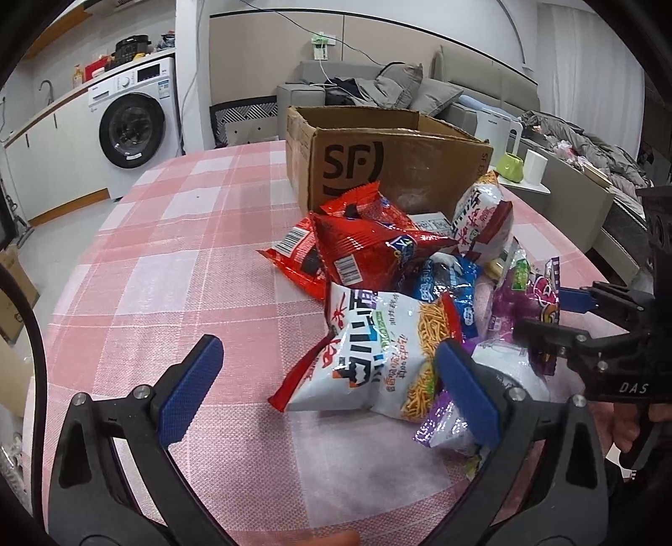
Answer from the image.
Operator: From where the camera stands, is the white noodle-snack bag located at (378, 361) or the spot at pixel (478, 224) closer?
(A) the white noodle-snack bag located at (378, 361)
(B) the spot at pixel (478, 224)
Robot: A
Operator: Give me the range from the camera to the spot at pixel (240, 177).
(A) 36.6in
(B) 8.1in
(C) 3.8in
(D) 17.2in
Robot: D
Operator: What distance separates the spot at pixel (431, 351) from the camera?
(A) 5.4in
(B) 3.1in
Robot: A
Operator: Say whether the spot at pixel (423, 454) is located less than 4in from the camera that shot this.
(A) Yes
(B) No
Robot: B
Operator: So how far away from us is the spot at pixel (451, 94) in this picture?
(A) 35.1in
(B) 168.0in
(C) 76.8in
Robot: C
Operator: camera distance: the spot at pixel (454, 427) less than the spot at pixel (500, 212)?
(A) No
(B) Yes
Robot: B
